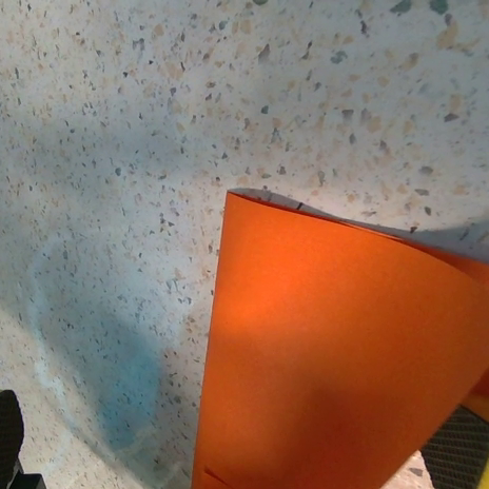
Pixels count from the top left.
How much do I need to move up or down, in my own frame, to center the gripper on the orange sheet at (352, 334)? Go 12 mm up.
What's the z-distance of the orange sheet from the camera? Depth: 99 mm.
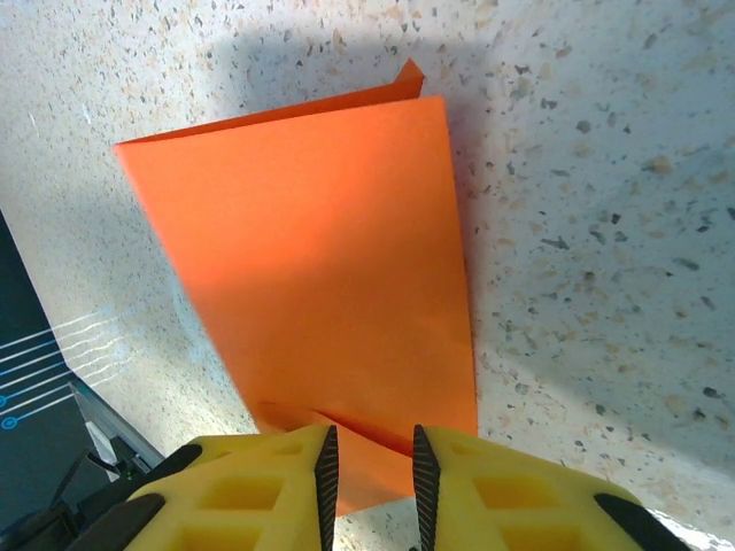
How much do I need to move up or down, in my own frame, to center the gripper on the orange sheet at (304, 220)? Go 36 mm up.
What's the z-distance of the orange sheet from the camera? Depth: 112 mm.
